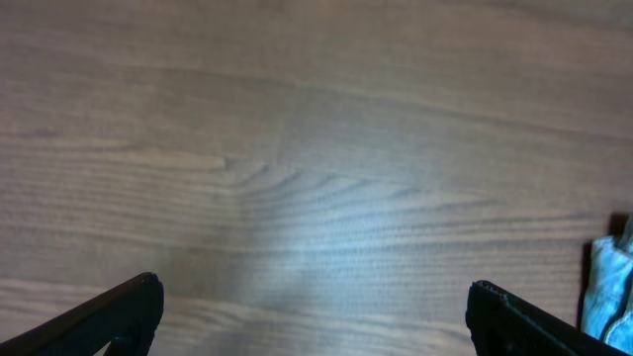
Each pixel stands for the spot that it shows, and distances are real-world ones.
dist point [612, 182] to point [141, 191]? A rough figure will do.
Approximately 0.47 metres.

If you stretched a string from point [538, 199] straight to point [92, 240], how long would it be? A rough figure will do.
Approximately 0.42 metres.

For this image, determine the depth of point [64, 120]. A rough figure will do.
Approximately 0.28 metres.

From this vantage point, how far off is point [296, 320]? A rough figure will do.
Approximately 0.27 metres.

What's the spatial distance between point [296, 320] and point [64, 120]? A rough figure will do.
Approximately 0.27 metres.

